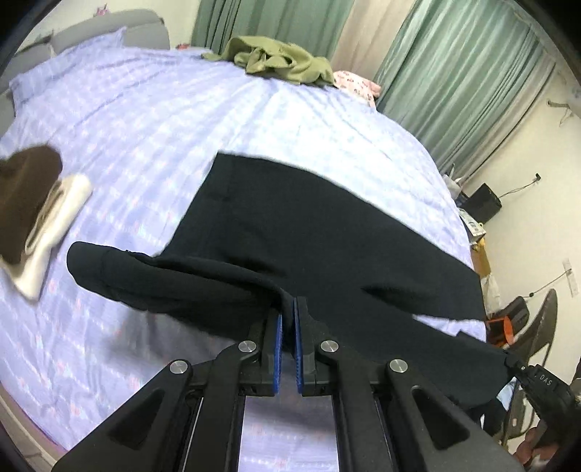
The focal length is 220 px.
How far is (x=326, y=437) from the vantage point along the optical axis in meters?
0.221

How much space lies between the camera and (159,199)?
33.0 centimetres

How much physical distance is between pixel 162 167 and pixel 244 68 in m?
0.937

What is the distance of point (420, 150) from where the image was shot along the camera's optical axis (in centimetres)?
101.0

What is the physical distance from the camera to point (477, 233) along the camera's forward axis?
1.523m

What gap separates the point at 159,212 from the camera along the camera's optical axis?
0.318 metres

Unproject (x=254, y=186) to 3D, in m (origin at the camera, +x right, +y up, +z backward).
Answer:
(-0.062, 0.108, -0.387)

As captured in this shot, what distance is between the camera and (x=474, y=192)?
170.5 centimetres

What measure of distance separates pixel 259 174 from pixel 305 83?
34.31 inches

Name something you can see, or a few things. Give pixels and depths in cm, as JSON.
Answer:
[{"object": "bed", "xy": [152, 120], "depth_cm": 43.0}]

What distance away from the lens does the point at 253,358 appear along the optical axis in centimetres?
7.2

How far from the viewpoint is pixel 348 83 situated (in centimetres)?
126.0

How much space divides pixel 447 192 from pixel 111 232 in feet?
3.885

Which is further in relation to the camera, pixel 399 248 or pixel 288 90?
pixel 288 90

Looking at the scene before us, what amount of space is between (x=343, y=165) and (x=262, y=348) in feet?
1.790

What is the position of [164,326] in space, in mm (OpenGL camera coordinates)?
(-157, -101, -239)

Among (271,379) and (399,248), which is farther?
(399,248)
